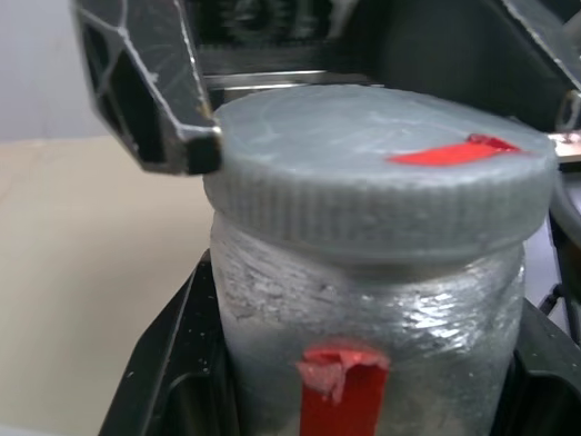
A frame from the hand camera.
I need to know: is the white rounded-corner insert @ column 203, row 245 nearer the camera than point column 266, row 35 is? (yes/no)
not in frame
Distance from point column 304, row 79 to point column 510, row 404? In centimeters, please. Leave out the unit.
7.1
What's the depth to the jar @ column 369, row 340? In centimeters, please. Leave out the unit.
5.3
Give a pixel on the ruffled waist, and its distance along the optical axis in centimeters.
not in this picture
